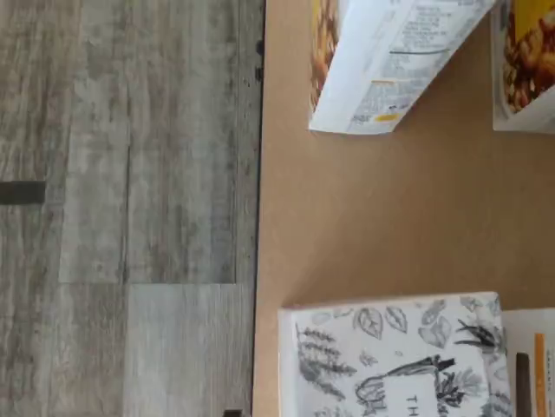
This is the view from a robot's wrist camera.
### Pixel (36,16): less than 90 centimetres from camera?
yep

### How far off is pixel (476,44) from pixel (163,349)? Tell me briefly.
Around 31.8 centimetres, point to point.

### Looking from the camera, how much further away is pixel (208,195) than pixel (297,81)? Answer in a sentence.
That's about 5.9 centimetres.

